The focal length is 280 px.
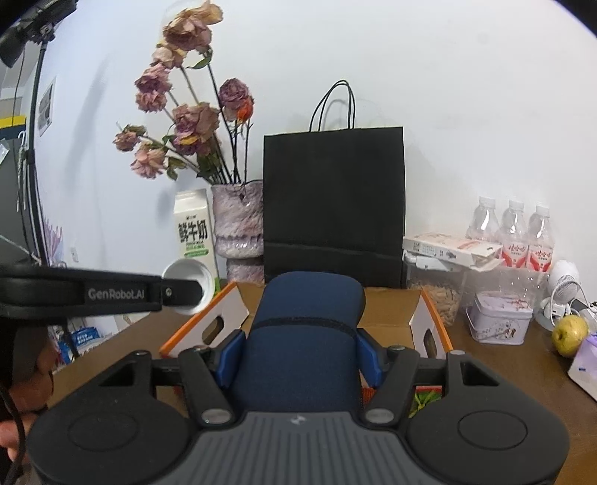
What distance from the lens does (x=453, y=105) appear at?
1.268ft

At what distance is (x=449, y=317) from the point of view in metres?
0.418

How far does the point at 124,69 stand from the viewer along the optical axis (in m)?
0.657

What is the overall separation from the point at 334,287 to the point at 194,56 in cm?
75.7

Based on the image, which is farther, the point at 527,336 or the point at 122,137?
the point at 122,137

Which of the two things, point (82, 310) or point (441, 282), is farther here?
point (441, 282)

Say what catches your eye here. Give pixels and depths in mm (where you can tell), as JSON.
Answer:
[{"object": "tin", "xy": [500, 317], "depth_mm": 347}, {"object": "box", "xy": [392, 310], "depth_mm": 435}, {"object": "thick dark blue cloth roll", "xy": [310, 299], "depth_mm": 146}, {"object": "apple", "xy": [569, 334]}]

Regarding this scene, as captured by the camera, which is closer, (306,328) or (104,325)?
(306,328)

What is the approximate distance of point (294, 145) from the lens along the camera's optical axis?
43.7 centimetres

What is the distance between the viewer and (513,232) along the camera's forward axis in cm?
39.3

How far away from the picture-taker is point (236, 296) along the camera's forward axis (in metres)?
0.470

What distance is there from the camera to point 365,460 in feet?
0.138

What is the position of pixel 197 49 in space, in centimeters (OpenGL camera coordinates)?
(-14.5, 31.1, -28.2)

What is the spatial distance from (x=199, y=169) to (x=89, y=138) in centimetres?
85.7

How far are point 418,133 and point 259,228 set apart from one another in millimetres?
355

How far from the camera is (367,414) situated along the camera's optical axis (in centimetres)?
5.7

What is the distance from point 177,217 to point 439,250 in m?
0.475

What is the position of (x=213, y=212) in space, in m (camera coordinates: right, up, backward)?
(-0.179, 0.119, -0.553)
